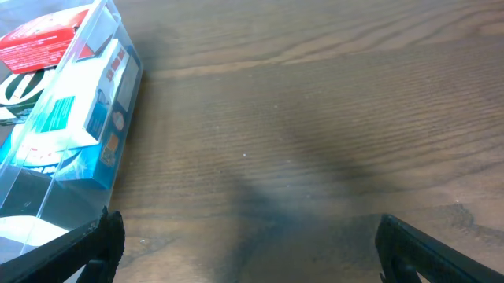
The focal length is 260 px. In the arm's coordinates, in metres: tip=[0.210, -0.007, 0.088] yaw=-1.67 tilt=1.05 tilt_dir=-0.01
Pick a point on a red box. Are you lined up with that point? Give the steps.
Red box: at (34, 45)
Spot straight below the gripper: (271, 274)
Offset right in the image ≈ -0.199 m
Offset up in the image ≈ 0.172 m
Image right, in the arm's axes = (cos(yaw), sin(yaw)) = (cos(-1.67), sin(-1.67)) = (-0.099, -0.995)
Image up, in the arm's axes = (-sin(yaw), cos(yaw)) = (0.995, -0.099)
Move = offset right × image right + offset up × image up = -0.199 × (-0.099, -0.995) + 0.172 × (0.995, -0.099) = (0.191, 0.181) m
New position = tip + move = (0.210, -0.007) + (0.191, 0.181) = (0.401, 0.174) m
Length of the move = √(0.191² + 0.181²) = 0.263 m
Lined up (within 0.02 m)? 0.263 ≥ 0.02, so no
